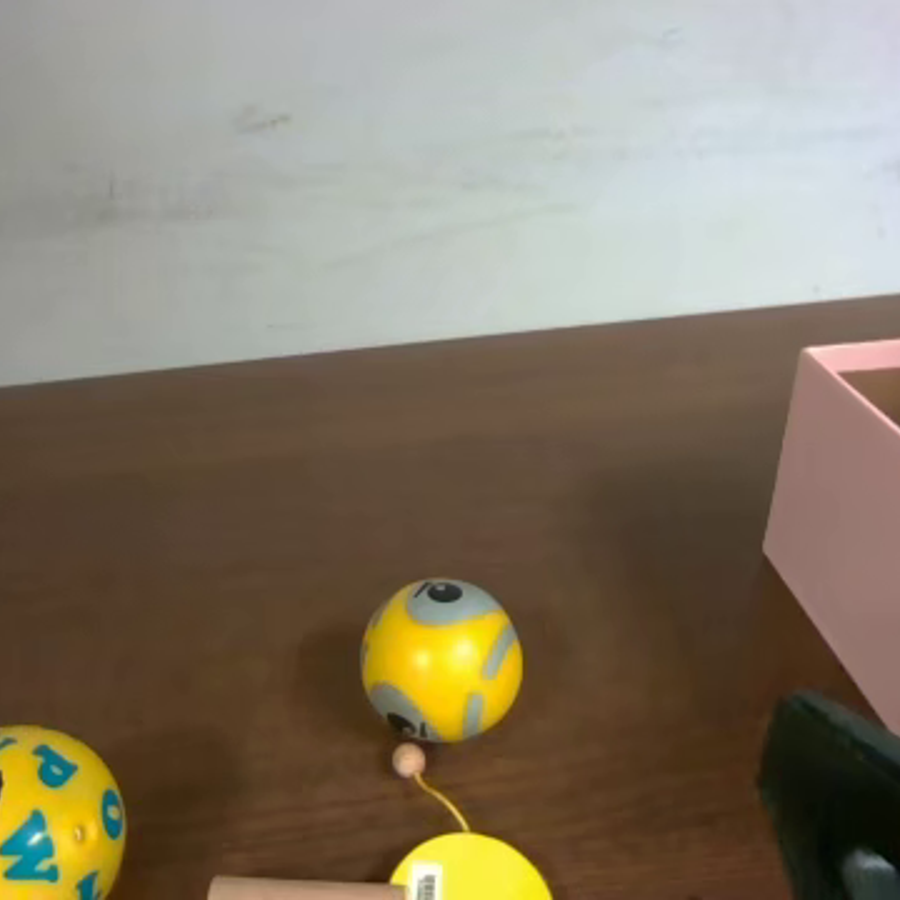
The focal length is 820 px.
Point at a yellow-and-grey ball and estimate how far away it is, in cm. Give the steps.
Position in the image: (441, 648)
Edge pixels: (442, 581), (442, 741)
Size in the image = 741 - 581 = 160 px
Physical size ≈ 5.3 cm
Depth = focal length × physical size / size in the image = 820 × 5.3 / 160 = 27.2 cm
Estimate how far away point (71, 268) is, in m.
0.580
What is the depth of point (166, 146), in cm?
54.4
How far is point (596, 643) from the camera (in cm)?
33.5
